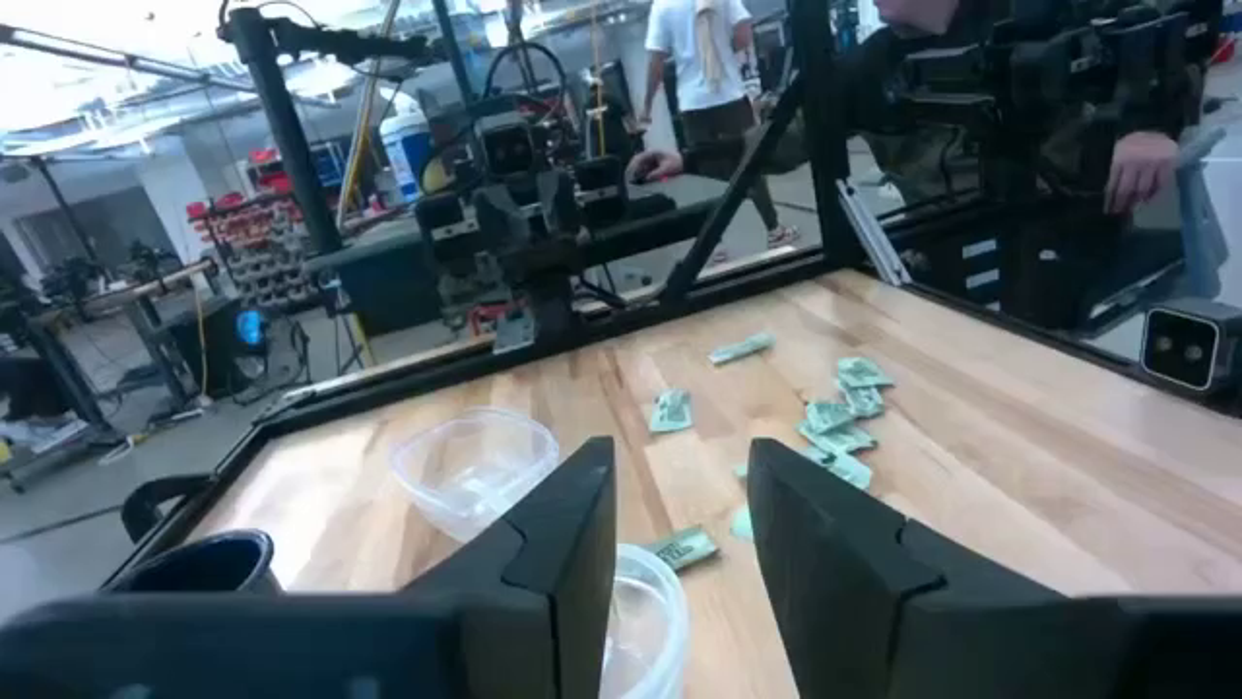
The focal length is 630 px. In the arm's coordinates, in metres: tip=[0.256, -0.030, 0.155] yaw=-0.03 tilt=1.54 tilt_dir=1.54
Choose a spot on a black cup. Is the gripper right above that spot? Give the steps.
Black cup: at (222, 564)
Going straight down, the gripper lands: below the picture
Error right in the picture ≈ -0.234 m
Error up in the picture ≈ 0.147 m
Picture right, in the arm's axes = (cos(yaw), sin(yaw)) = (cos(-0.03), sin(-0.03)) = (1.000, -0.030)
Picture up, in the arm's axes = (-sin(yaw), cos(yaw)) = (0.030, 1.000)
Move = error right × picture right + error up × picture up = -0.234 × (1.000, -0.030) + 0.147 × (0.030, 1.000) = (-0.230, 0.154) m
Target = tip + move = (0.256, -0.030) + (-0.230, 0.154) = (0.026, 0.124) m
Distance to move = √((-0.230)² + 0.154²) = 0.277 m
Lined up (within 0.02 m)? 0.277 ≥ 0.02, so no
